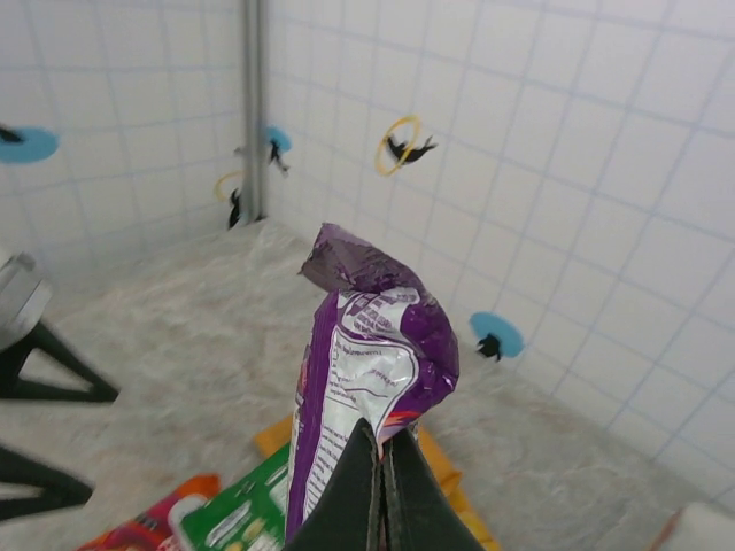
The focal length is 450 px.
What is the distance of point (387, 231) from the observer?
0.750 meters

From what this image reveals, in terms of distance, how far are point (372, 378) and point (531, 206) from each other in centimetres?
52.4

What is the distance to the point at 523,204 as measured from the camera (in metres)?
0.573

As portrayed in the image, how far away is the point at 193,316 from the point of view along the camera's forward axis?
0.660 m

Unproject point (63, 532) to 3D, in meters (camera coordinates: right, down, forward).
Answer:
(-0.277, 0.231, 0.400)

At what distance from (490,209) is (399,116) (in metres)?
0.194

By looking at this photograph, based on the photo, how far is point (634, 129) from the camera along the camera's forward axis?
0.462m

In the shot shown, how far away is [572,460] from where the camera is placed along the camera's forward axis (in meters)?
0.533

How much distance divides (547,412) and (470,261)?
0.230 meters

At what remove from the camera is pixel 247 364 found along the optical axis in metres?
0.595

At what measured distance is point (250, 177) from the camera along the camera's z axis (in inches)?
36.11

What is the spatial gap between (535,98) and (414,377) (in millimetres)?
517

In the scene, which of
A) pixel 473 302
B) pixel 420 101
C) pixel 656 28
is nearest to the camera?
pixel 656 28

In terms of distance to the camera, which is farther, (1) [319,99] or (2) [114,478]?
(1) [319,99]

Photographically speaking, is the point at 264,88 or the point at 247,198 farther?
the point at 247,198

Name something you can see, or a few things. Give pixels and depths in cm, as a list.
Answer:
- purple packet (370,367): 9.7 cm
- tabletop (173,333): 62.5 cm

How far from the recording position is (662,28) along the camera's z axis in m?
0.419

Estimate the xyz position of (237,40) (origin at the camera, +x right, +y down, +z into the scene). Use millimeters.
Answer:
(-234, -410, 775)
